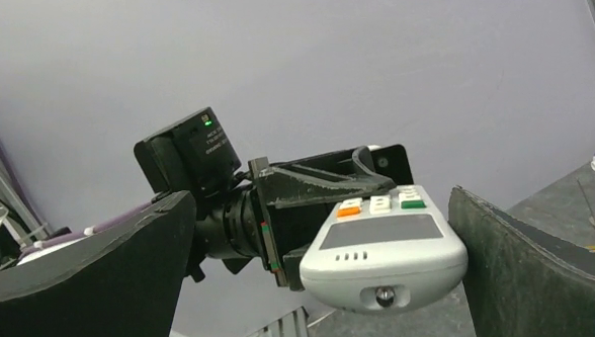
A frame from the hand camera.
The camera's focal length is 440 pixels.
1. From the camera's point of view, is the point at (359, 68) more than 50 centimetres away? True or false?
true
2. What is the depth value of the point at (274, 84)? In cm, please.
It's 71 centimetres away.
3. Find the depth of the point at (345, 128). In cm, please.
That's 74 centimetres.
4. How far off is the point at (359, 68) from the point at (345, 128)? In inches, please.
The distance is about 4 inches.
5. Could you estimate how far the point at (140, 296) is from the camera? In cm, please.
Somewhere near 11 centimetres.
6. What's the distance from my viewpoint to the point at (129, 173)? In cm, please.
It's 72 centimetres away.
